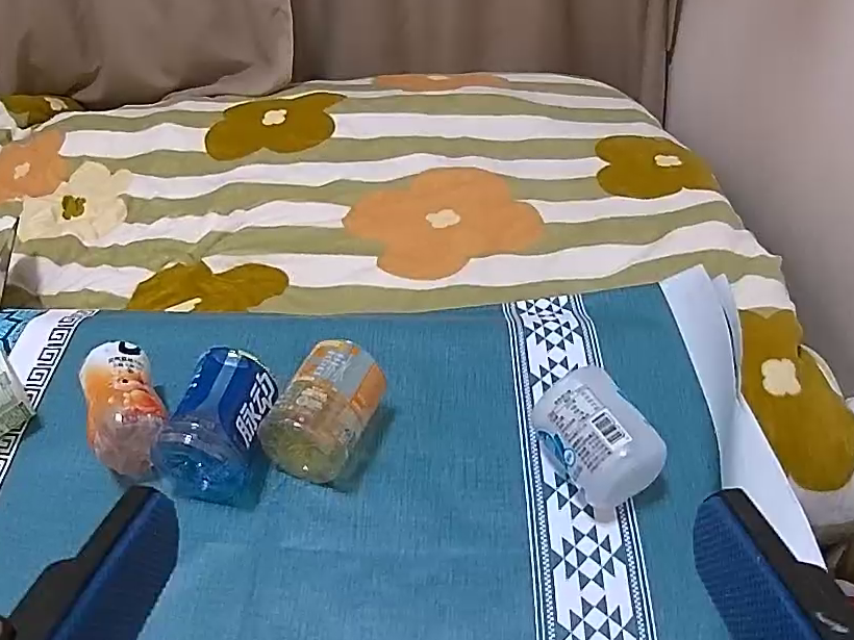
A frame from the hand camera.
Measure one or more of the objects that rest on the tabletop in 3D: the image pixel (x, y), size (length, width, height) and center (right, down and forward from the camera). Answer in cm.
blue labeled plastic bottle: [205, 450]; [8.8, 5.7, 6.2]; [-13.3, 7.8, 40.8] cm
clear plastic bottle: [603, 443]; [7.8, 5.3, 6.0]; [10.6, 8.3, 39.3] cm
clear plastic bottle: [312, 432]; [8.1, 5.8, 6.0]; [-6.6, 6.5, 42.0] cm
clear plastic bottle: [126, 415]; [8.6, 5.7, 5.9]; [-21.6, 6.8, 42.4] cm

